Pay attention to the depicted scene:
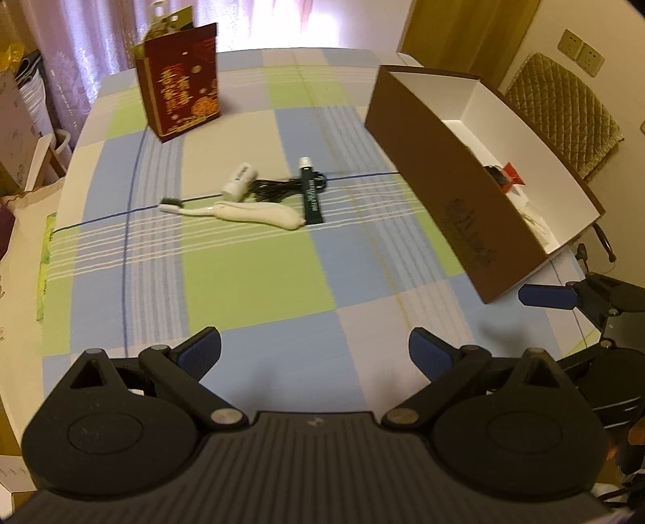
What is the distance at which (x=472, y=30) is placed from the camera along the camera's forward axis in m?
0.63

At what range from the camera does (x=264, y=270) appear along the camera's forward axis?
12.47 inches

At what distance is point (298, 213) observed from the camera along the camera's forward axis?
1.142 ft

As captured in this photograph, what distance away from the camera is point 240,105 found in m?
0.46

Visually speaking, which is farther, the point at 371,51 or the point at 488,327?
the point at 371,51

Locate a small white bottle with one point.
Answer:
(240, 181)

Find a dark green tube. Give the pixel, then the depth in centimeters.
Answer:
(311, 194), 35.1 centimeters

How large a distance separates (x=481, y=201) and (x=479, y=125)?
1.043 feet

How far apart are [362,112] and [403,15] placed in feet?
1.47

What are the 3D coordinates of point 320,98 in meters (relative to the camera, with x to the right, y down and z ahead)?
(0.009, -0.289, 0.495)

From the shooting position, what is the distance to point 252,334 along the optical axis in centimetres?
28.0

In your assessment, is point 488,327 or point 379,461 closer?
point 379,461

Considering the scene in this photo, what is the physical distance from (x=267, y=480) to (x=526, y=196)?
58.5cm

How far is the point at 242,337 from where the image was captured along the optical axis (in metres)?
0.28

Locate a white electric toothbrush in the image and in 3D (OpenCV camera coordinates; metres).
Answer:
(246,212), at (-0.080, -0.053, 0.339)

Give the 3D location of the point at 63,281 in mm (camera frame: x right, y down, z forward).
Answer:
(-304, 28, 269)

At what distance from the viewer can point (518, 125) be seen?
40.5 centimetres

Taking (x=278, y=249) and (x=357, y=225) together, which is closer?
(x=278, y=249)

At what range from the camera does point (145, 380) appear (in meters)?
0.08

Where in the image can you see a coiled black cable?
[282,190]

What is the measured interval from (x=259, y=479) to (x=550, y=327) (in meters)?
0.45
